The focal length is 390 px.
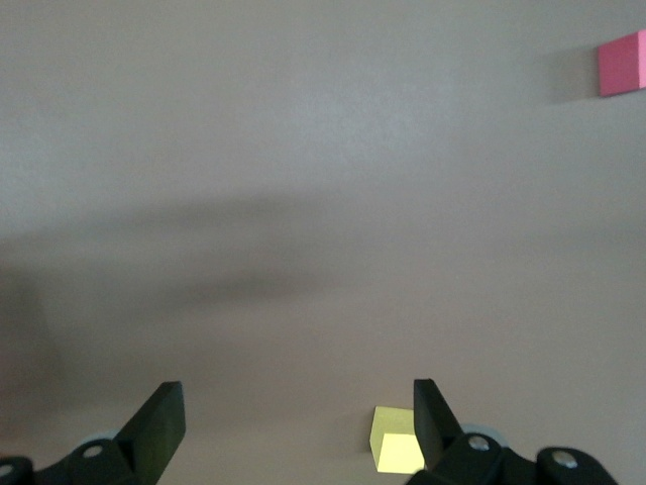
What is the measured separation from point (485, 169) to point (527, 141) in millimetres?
62

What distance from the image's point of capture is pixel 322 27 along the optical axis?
0.45m

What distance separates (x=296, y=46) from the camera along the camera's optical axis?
452 millimetres

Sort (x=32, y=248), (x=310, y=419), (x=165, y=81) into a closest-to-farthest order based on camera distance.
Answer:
(x=165, y=81), (x=32, y=248), (x=310, y=419)

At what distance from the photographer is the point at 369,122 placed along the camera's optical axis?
0.47 m

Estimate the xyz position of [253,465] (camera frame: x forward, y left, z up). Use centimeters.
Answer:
(56.8, 10.4, -32.4)

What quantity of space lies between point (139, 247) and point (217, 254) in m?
0.10

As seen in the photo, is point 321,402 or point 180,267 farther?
point 321,402

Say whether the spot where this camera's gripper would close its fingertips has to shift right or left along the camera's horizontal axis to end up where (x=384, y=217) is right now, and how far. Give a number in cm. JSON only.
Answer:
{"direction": "right", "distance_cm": 8.6}

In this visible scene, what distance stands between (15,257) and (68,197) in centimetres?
10.5

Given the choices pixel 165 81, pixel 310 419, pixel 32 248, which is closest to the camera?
pixel 165 81

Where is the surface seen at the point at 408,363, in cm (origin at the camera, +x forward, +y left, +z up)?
(54.6, -11.6, -16.7)

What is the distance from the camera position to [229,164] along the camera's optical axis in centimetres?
47.6

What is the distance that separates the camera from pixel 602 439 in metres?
0.59

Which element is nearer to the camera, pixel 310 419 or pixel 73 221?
pixel 73 221

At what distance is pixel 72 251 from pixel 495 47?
57.6cm

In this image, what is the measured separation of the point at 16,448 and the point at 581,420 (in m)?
0.82

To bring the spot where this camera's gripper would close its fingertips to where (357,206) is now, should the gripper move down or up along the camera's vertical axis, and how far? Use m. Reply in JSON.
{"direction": "up", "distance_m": 0.107}

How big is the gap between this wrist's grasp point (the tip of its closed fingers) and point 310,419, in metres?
0.44

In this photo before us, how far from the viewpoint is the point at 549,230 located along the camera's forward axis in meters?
0.52

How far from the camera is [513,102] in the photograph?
478mm

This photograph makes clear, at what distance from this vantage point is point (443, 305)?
530 millimetres

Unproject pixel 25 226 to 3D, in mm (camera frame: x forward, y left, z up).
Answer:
(477, 370, 21)

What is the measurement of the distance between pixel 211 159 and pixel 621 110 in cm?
51.5

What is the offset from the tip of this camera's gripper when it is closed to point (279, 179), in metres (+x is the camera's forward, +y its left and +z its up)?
(0.319, 0.046, 0.140)

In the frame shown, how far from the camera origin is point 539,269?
526 mm

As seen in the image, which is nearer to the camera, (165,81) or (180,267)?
(165,81)
